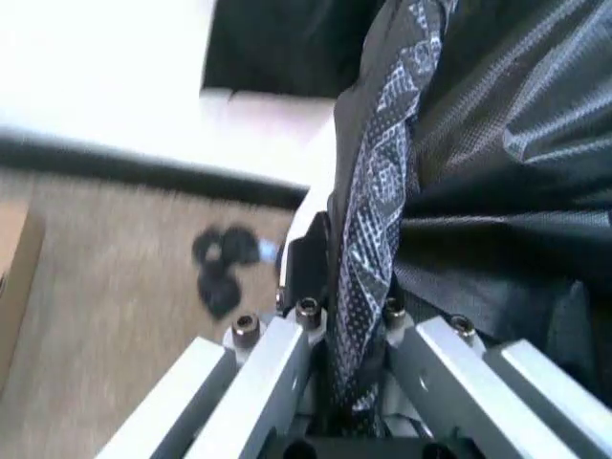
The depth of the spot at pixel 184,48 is 36.0cm.
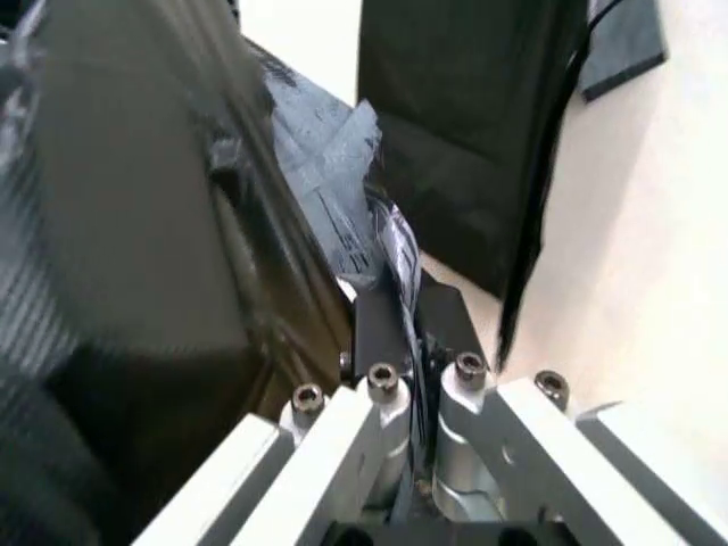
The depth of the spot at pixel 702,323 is 30.3cm.
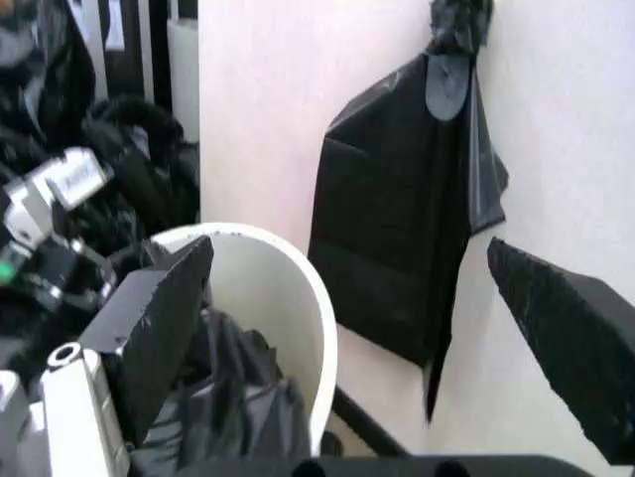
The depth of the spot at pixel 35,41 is 78.8cm.
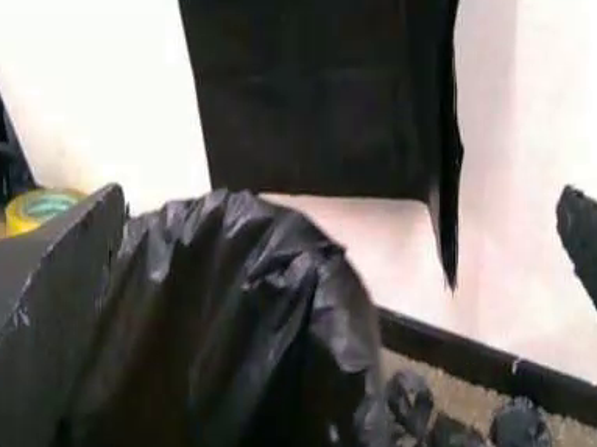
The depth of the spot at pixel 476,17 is 41.9cm.
